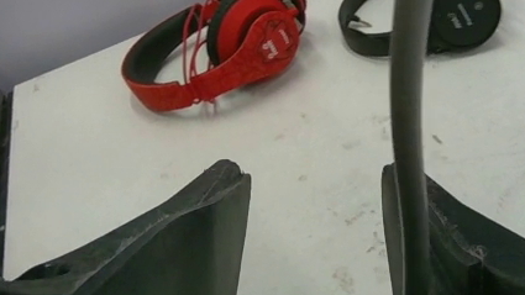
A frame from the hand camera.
### If a robot correctly reported which side of the red-and-black headset at (253, 16) the small headset at (468, 10) is on, what did it report, right or left?
Right.

### For someone standing across from the camera and looking straight back at it, is the small headset at (468, 10) to the right or left of the red-and-black headset at (253, 16)?
Left.

